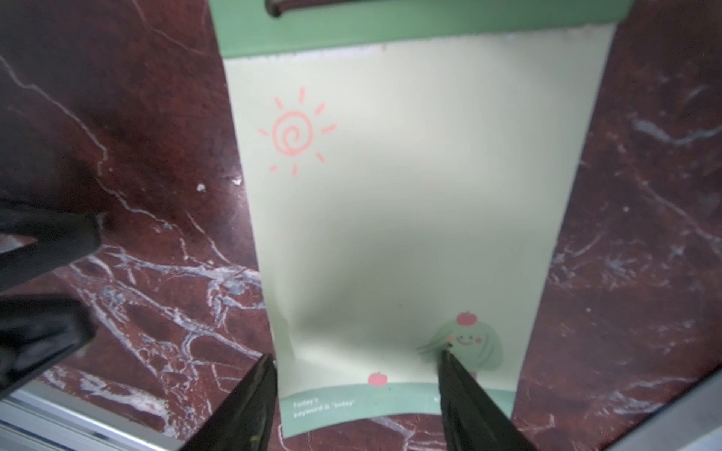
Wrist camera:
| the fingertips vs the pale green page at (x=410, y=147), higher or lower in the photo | lower |
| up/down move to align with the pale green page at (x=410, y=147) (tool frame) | up 7.4 cm |
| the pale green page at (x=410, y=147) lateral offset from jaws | right 1.4 cm |
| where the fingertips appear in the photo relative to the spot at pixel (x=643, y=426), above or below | above |
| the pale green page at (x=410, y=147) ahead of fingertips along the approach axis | 0.7 cm |
